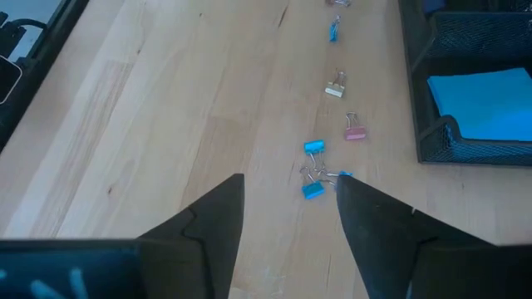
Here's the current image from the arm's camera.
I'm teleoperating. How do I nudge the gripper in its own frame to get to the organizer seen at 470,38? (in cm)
Right by 15.7 cm, up by 6.3 cm, forward by 14.1 cm.

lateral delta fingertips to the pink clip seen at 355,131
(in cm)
Right by 6.6 cm.

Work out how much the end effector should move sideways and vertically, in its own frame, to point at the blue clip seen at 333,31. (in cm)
Right by 5.8 cm, up by 7.0 cm.

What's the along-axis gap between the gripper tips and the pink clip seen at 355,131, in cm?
12.3 cm.

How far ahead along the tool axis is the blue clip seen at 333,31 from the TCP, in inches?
7.6 in.

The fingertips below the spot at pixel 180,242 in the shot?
No.

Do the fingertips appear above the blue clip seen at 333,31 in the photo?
No.

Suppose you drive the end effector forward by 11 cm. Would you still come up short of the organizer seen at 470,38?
Yes.

